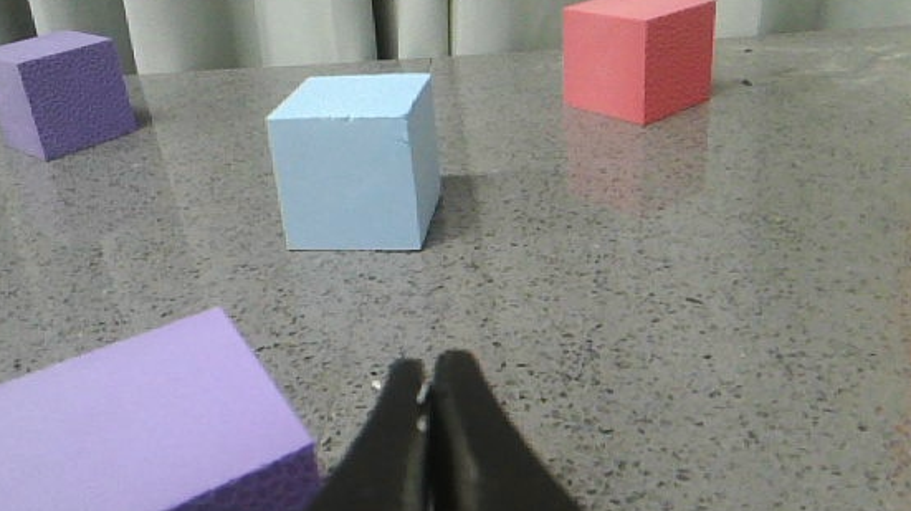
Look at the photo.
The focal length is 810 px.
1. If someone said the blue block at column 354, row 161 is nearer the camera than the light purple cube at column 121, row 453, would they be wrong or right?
Wrong
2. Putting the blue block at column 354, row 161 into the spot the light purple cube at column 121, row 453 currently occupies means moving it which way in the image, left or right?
Left
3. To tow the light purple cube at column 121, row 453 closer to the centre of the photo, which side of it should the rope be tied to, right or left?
Right
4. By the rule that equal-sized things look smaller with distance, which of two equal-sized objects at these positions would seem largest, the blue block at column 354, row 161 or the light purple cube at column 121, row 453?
The light purple cube
